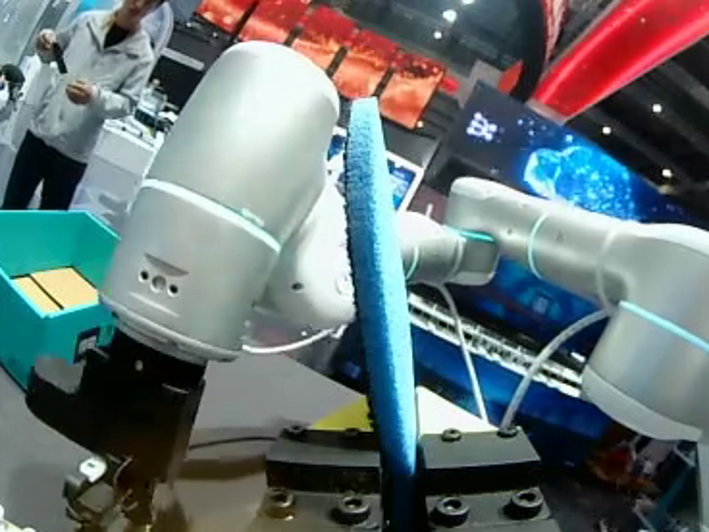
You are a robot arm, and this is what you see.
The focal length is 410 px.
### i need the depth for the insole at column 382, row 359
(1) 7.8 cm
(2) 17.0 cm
1

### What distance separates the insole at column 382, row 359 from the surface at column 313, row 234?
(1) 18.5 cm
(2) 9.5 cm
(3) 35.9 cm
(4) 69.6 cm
1

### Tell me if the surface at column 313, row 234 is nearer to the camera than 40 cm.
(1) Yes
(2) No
1

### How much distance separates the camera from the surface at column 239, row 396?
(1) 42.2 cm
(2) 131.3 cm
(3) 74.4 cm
3

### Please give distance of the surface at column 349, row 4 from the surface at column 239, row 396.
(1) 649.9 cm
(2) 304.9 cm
1

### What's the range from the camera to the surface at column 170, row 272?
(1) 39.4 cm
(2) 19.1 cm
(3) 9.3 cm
2

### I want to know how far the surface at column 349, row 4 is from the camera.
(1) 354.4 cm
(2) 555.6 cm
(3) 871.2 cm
2

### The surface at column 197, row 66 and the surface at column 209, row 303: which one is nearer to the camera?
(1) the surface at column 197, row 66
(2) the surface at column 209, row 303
2

